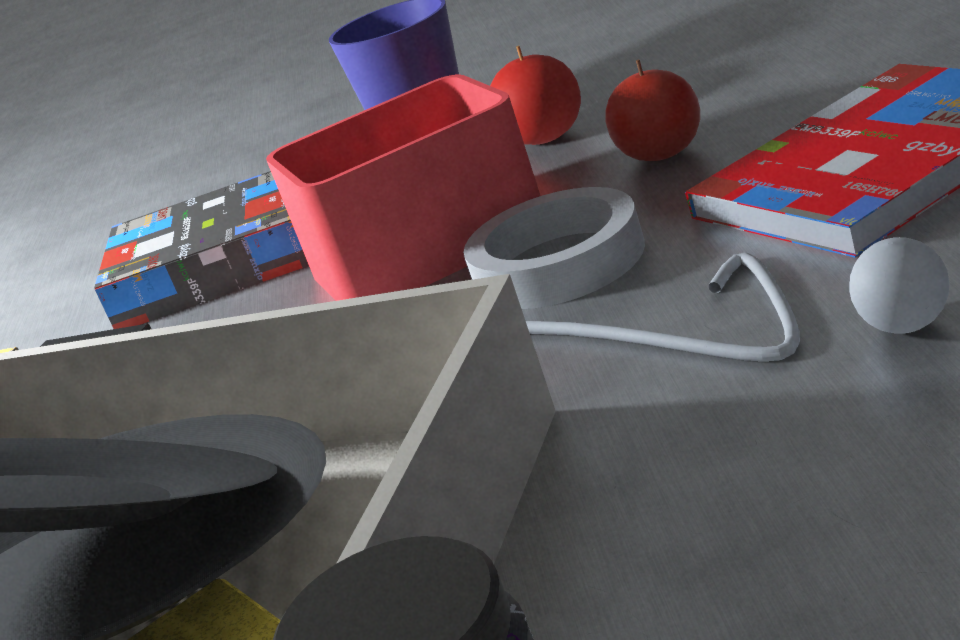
The ball seen at (899,285) is how far from the camera? Use a full sentence.
Measured from the camera, the ball seen at (899,285) is 24 inches away.
Check if the spot at (779,636) is closer to camera than the book seen at (847,166). (Y/N)
Y.
Report the point-to-point distance between the ball seen at (899,285) and the book seen at (847,166). Use a full sentence.
From the ball seen at (899,285) to the book seen at (847,166) it is 7 inches.
The spot at (88,551) is it farther from camera than the bin seen at (404,189)? (Y/N)
N.
What's the z-distance of the spot at (76,415) from the camera? Use a full sentence.
The spot at (76,415) is at a depth of 29 inches.
Looking at this photo, what's the depth of the spot at (865,625)? Use a full sentence.
In this image, the depth of the spot at (865,625) is roughly 19 inches.
Am I right that the spot at (804,178) is closer to the camera than the spot at (703,364), or not? (Y/N)
N.
